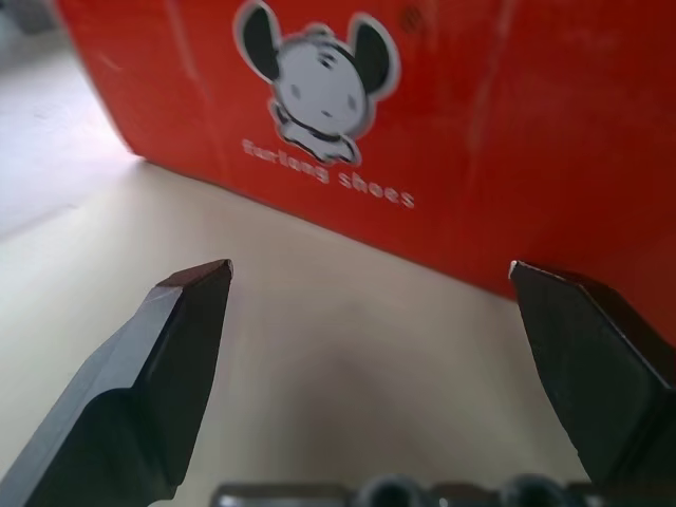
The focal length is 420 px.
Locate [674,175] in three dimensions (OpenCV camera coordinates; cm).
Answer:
(5.8, -1.4, 7.1)

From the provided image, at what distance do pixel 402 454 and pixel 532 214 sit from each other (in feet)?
0.20

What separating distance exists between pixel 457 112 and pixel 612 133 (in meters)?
0.03

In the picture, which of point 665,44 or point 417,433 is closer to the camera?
point 665,44

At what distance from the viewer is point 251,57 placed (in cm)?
10.4

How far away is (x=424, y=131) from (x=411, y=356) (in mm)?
57

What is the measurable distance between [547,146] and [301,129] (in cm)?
6.2

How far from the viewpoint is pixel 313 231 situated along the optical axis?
143 mm

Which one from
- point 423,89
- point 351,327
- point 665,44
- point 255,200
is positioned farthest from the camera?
point 255,200

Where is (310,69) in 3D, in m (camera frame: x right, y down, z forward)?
(-0.007, -0.044, 0.098)

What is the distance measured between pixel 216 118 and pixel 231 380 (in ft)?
0.26

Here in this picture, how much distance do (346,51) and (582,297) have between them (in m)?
0.07

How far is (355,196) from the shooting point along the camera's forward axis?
12.0 cm

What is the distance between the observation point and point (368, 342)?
11.3cm

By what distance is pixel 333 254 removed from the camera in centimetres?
13.6

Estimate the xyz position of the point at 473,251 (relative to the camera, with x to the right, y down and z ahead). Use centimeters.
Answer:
(3.6, -0.1, 10.9)

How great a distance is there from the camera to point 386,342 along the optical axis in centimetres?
11.3

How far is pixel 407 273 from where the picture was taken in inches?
5.06

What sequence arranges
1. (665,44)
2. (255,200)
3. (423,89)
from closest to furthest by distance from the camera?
(665,44) < (423,89) < (255,200)

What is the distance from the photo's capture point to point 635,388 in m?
0.06

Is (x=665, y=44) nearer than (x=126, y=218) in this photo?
Yes

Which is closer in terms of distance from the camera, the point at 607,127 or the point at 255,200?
the point at 607,127

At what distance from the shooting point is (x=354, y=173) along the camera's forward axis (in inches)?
4.45
